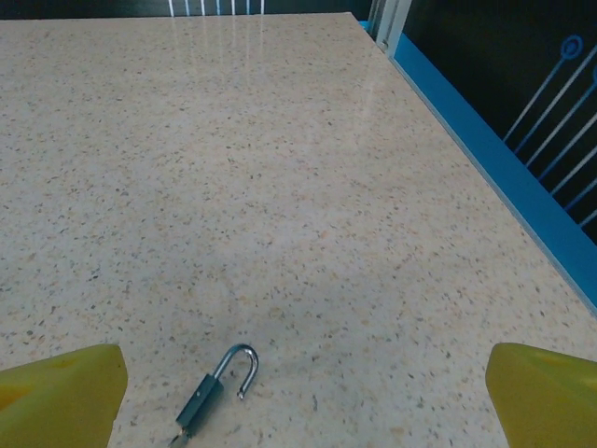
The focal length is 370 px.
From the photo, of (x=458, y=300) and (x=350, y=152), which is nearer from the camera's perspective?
(x=458, y=300)

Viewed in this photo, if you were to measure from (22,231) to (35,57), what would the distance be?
8.68 inches

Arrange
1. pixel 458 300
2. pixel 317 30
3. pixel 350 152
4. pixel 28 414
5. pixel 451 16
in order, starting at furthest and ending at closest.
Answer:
pixel 317 30 → pixel 451 16 → pixel 350 152 → pixel 458 300 → pixel 28 414

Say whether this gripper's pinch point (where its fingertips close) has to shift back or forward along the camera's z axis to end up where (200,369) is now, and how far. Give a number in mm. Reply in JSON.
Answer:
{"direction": "forward", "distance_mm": 106}

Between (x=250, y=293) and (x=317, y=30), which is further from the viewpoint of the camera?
(x=317, y=30)

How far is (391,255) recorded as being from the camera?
0.850 ft

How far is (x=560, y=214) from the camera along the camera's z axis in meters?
0.317

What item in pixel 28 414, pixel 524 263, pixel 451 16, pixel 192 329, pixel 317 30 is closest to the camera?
pixel 28 414

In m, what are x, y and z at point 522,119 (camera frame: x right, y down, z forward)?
(0.214, -0.104, 0.347)

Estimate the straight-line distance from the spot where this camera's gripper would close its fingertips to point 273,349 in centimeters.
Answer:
12.4

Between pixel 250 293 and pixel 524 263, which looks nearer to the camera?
pixel 250 293

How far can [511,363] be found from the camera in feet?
0.278

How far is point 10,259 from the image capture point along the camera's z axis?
0.740 feet

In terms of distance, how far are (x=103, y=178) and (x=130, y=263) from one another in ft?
0.268

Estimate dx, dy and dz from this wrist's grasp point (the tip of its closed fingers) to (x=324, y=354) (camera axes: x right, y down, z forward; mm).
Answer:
(13, 39, 118)

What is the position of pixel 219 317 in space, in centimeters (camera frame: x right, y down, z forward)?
(-4.8, 5.4, 21.8)

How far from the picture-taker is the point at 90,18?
0.418 m

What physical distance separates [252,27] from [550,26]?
1.018ft

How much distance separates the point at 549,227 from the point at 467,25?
0.771 feet

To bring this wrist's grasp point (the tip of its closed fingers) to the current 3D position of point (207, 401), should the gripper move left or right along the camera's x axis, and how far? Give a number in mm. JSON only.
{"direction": "left", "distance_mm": 46}

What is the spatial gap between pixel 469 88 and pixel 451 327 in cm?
29.6

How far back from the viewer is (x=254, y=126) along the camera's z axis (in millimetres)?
328

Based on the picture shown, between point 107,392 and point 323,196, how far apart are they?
0.218 m

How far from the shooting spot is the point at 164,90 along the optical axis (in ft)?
1.138

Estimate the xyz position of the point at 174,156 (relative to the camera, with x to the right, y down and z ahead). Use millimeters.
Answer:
(-101, -58, 295)

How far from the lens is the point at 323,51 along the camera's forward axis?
423mm

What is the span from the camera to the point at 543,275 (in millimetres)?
263
